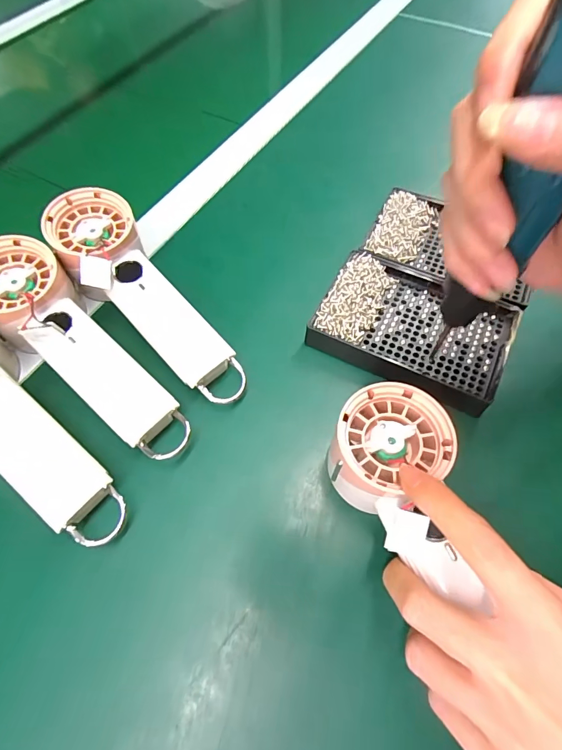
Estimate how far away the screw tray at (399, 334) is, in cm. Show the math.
Edges: (322, 298), (504, 368)
Actual size ≈ 14.6 cm
Size in the image = √((504 − 322)² + (368 − 298)²) = 195 px
Focal length ≈ 400 px
Distance = focal length × actual size ÷ size in the image = 400 × 14.6 ÷ 195 = 29.9 cm
